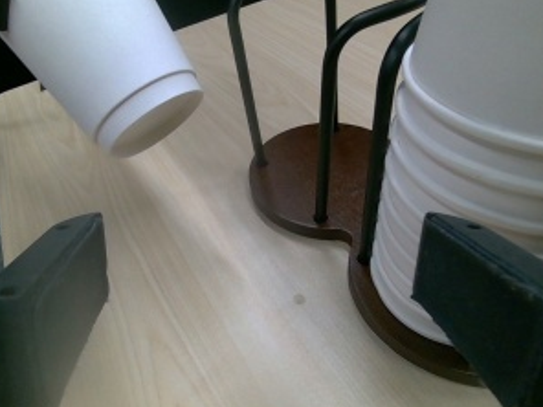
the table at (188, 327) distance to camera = 21.0 cm
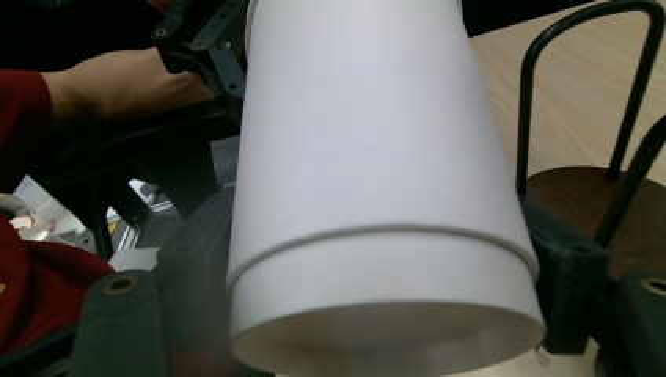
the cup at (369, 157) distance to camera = 5.4 cm
